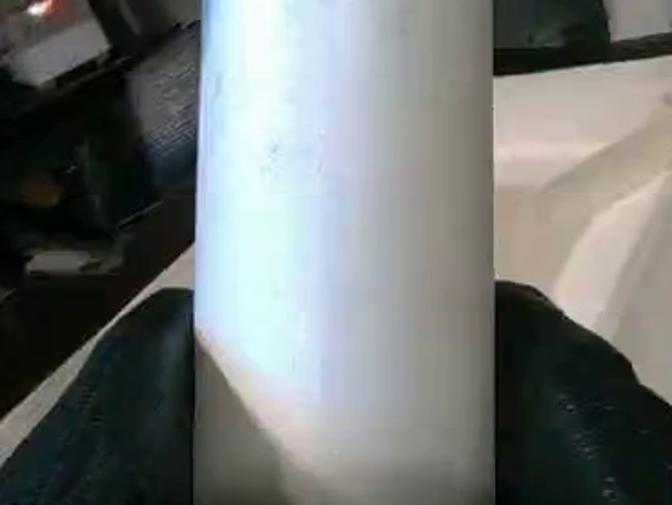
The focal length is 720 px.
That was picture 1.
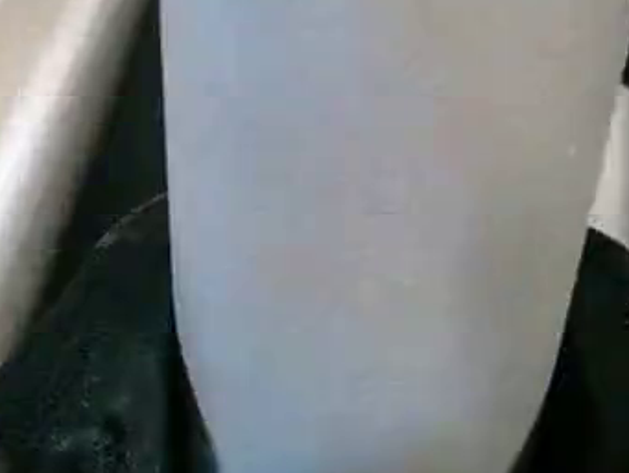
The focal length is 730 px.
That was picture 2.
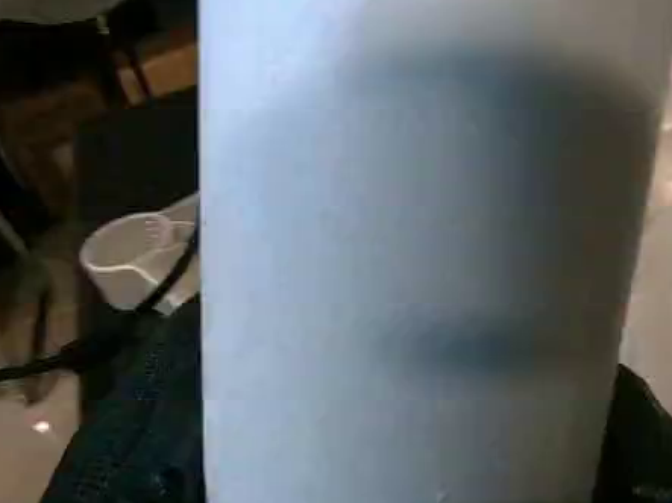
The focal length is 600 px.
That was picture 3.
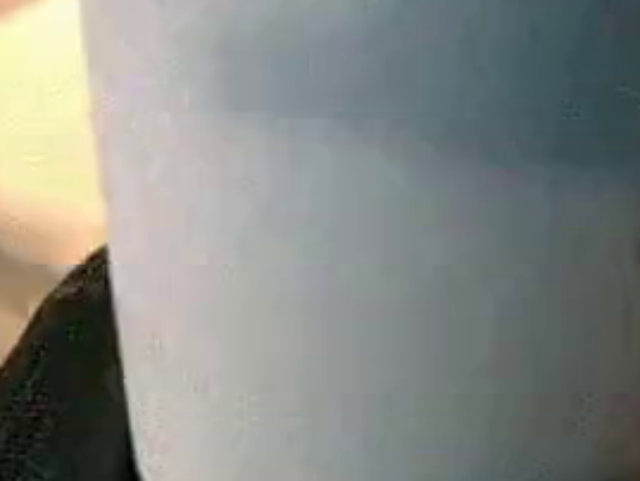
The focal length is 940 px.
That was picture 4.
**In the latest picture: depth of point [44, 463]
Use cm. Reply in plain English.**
Point [44, 463] sits 7.1 cm from the camera.

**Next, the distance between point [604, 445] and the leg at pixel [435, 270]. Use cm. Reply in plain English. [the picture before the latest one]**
The 3D distance between point [604, 445] and the leg at pixel [435, 270] comes to 3.4 cm.

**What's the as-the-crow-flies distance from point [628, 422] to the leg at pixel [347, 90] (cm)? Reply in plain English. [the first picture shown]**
Measured in 3D, the distance from point [628, 422] to the leg at pixel [347, 90] is 4.5 cm.

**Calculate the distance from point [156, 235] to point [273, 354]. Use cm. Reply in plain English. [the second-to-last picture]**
The direct distance between point [156, 235] and point [273, 354] works out to 35.5 cm.

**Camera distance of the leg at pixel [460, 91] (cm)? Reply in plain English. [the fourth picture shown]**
The distance between the lens and the leg at pixel [460, 91] is 4.6 cm.

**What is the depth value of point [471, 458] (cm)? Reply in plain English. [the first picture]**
Point [471, 458] has a depth from the camera of 8.2 cm.

